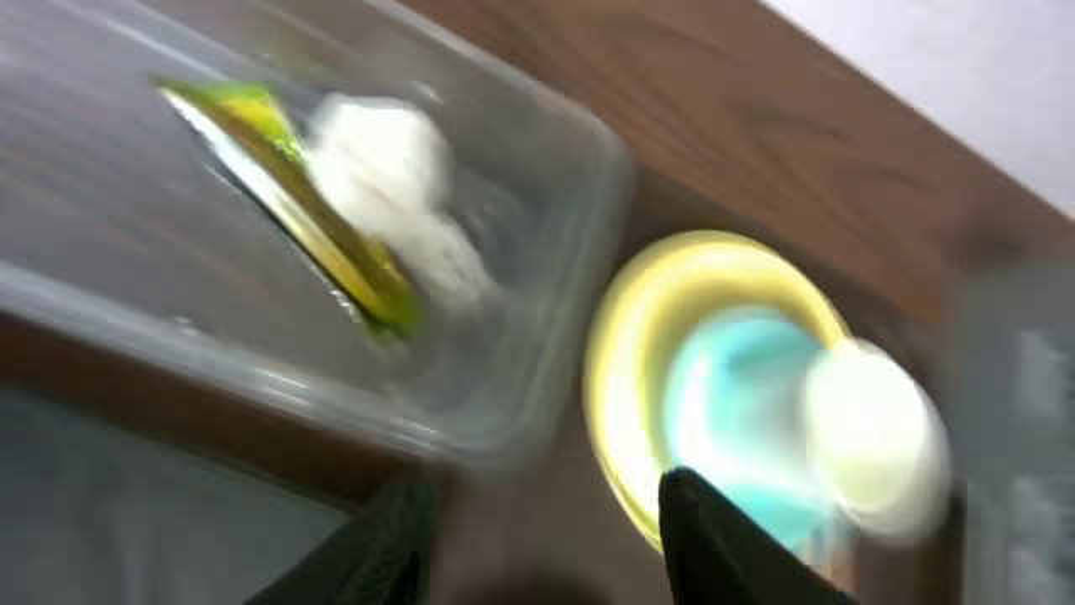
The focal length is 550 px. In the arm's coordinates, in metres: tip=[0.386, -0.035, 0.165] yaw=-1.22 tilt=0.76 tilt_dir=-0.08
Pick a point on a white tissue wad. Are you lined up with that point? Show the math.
White tissue wad: pixel (395, 160)
Spot straight below the gripper: (401, 452)
Offset right in the image: about -0.017 m
Offset up in the image: about 0.123 m
Image right, in the arm's axes = (cos(yaw), sin(yaw)) = (cos(-1.22), sin(-1.22)) = (0.344, -0.939)
Image up, in the arm's axes = (-sin(yaw), cos(yaw)) = (0.939, 0.344)
Move = offset right * image right + offset up * image up = -0.017 * (0.344, -0.939) + 0.123 * (0.939, 0.344) = (0.110, 0.058) m
Goal = tip + move = (0.386, -0.035) + (0.110, 0.058) = (0.496, 0.023) m
Length of the move = sqrt(0.110^2 + 0.058^2) = 0.124 m
Lined up (within 0.02 m)? 0.124 >= 0.02, so no
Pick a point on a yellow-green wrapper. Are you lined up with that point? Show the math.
Yellow-green wrapper: pixel (296, 200)
Spot straight below the gripper: (401, 452)
Offset right in the image: about -0.054 m
Offset up in the image: about 0.102 m
Image right, in the arm's axes = (cos(yaw), sin(yaw)) = (cos(-1.22), sin(-1.22)) = (0.344, -0.939)
Image up, in the arm's axes = (-sin(yaw), cos(yaw)) = (0.939, 0.344)
Move = offset right * image right + offset up * image up = -0.054 * (0.344, -0.939) + 0.102 * (0.939, 0.344) = (0.077, 0.086) m
Goal = tip + move = (0.386, -0.035) + (0.077, 0.086) = (0.463, 0.051) m
Length of the move = sqrt(0.077^2 + 0.086^2) = 0.115 m
Lined up (within 0.02 m)? 0.115 >= 0.02, so no
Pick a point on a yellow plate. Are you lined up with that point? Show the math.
Yellow plate: pixel (630, 363)
Spot straight below the gripper: (401, 452)
Offset right in the image: about 0.119 m
Offset up in the image: about 0.047 m
Image right, in the arm's axes = (cos(yaw), sin(yaw)) = (cos(-1.22), sin(-1.22)) = (0.344, -0.939)
Image up, in the arm's axes = (-sin(yaw), cos(yaw)) = (0.939, 0.344)
Move = offset right * image right + offset up * image up = 0.119 * (0.344, -0.939) + 0.047 * (0.939, 0.344) = (0.085, -0.096) m
Goal = tip + move = (0.386, -0.035) + (0.085, -0.096) = (0.471, -0.131) m
Length of the move = sqrt(0.085^2 + (-0.096)^2) = 0.128 m
Lined up (within 0.02 m)? 0.128 >= 0.02, so no
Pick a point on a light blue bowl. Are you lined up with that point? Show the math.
Light blue bowl: pixel (738, 395)
Spot straight below the gripper: (401, 452)
Offset right in the image: about 0.169 m
Offset up in the image: about 0.030 m
Image right, in the arm's axes = (cos(yaw), sin(yaw)) = (cos(-1.22), sin(-1.22)) = (0.344, -0.939)
Image up, in the arm's axes = (-sin(yaw), cos(yaw)) = (0.939, 0.344)
Move = offset right * image right + offset up * image up = 0.169 * (0.344, -0.939) + 0.030 * (0.939, 0.344) = (0.086, -0.148) m
Goal = tip + move = (0.386, -0.035) + (0.086, -0.148) = (0.472, -0.183) m
Length of the move = sqrt(0.086^2 + (-0.148)^2) = 0.171 m
Lined up (within 0.02 m)? 0.171 >= 0.02, so no
